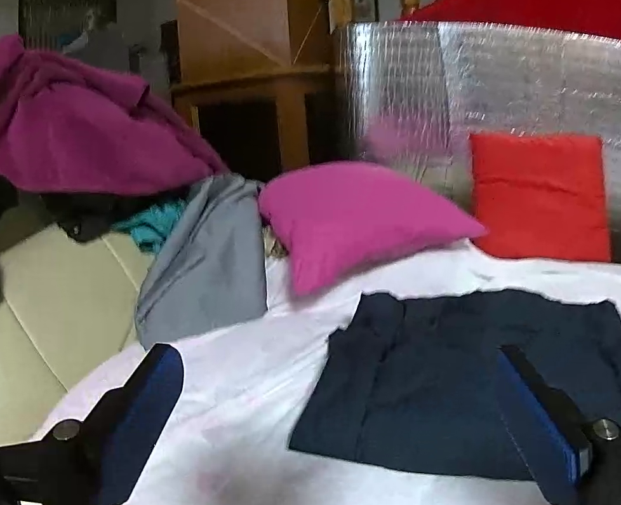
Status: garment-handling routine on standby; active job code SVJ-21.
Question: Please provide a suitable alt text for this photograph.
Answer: Two gripper fingers extend over a white sheet holding a dark folded garment, with brightly coloured cushions and draped fabrics behind.

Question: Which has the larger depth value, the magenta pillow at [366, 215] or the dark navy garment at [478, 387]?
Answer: The magenta pillow.

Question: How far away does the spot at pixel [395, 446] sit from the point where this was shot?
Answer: 365 millimetres.

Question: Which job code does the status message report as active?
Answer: SVJ-21

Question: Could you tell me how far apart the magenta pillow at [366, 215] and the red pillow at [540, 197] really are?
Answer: 532 millimetres.

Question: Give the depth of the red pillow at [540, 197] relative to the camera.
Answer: 884 millimetres.

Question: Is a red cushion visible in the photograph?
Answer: Yes, a red cushion is visible.

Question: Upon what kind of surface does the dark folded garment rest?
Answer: A white, sheet-like fabric covering.

